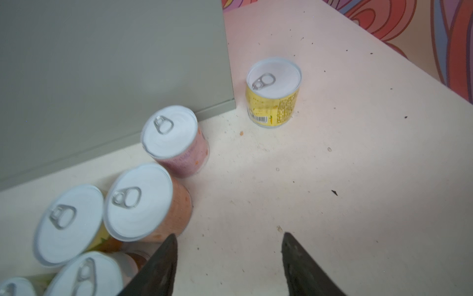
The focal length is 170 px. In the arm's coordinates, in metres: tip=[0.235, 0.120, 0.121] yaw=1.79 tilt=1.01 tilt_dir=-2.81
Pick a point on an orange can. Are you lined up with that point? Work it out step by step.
Orange can: pixel (143, 202)
Spot straight below the gripper: (241, 247)
Error right in the picture ~ -0.095 m
Error up in the picture ~ 0.038 m
Picture right, in the arm's axes = (cos(yaw), sin(yaw)) = (cos(1.79), sin(1.79)) = (-0.217, 0.976)
Picture up, in the arm's axes = (-sin(yaw), cos(yaw)) = (-0.976, -0.217)
Move = error right * picture right + error up * picture up = -0.095 * (-0.217, 0.976) + 0.038 * (-0.976, -0.217) = (-0.016, -0.101) m
New position = tip + move = (0.235, 0.120) + (-0.016, -0.101) = (0.219, 0.019) m
Length of the move = sqrt((-0.016)**2 + (-0.101)**2) = 0.102 m
Lined up (within 0.02 m)? 0.102 >= 0.02, so no
